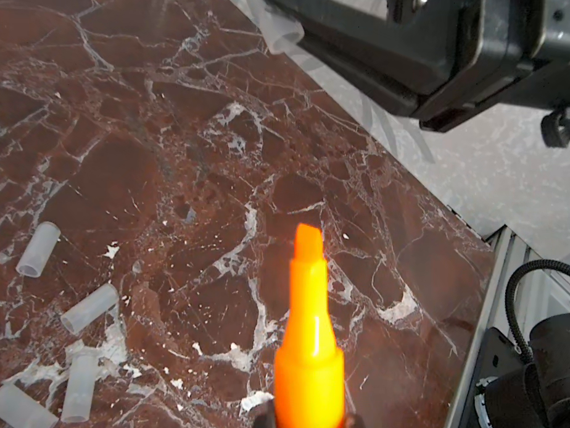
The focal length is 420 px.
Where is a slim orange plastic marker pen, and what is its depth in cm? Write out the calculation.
Location: (308, 379)
Opposite edges: (274, 398), (345, 398)
Size in the image = 345 - 274 = 71 px
Real size ≈ 1.4 cm
Distance from the camera = focal length × real size / size in the image = 420 × 1.4 / 71 = 8.3 cm
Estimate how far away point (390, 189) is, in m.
0.569
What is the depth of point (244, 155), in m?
0.472
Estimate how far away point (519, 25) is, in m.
0.126
